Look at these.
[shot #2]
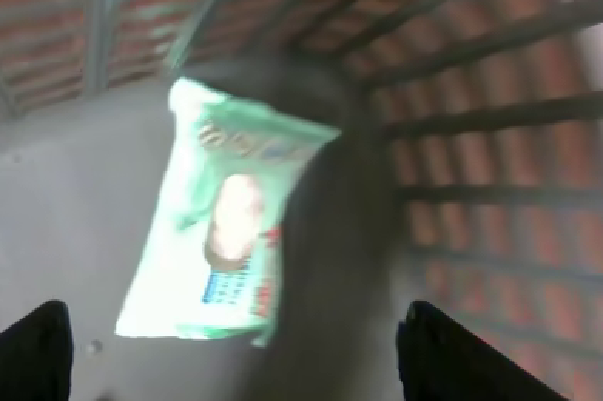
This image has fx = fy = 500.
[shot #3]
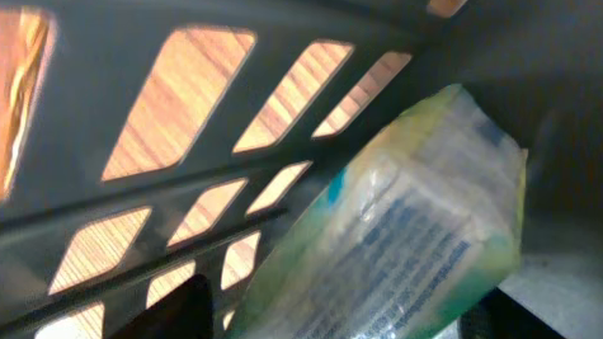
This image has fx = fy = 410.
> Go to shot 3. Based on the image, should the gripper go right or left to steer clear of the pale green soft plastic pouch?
left
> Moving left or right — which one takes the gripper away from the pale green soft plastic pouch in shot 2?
right
